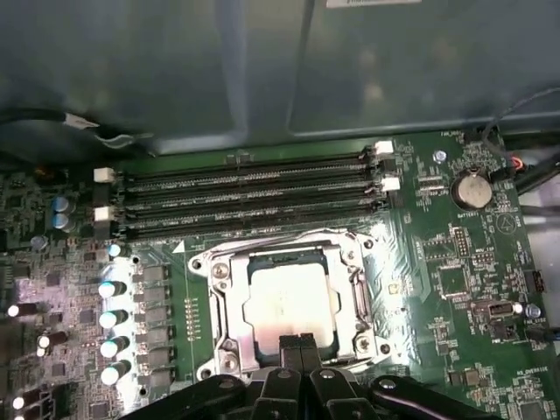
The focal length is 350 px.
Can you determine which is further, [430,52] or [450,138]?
[450,138]

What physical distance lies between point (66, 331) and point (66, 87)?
121 mm

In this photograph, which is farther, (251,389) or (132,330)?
(132,330)

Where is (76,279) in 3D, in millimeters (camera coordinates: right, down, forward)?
(-106, 35, 181)

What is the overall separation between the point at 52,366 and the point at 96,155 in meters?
0.110

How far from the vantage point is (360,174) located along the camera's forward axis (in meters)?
0.197

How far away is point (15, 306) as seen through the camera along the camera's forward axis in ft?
0.542

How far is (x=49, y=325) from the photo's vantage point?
0.176 metres

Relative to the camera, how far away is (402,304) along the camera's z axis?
18.9 cm

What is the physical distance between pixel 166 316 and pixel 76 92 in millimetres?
110

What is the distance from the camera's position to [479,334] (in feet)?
0.620

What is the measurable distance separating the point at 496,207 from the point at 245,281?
0.153 meters

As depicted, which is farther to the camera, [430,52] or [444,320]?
[444,320]

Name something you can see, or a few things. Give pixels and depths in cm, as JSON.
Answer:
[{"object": "coin battery", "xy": [472, 187], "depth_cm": 19.8}, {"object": "silvery cpu cover", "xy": [226, 298], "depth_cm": 17.9}]

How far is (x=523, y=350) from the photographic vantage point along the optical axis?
189 millimetres

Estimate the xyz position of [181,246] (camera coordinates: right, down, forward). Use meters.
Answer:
(-0.052, 0.018, 0.188)

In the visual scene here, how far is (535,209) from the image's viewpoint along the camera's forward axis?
0.719ft

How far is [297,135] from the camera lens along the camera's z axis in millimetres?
195
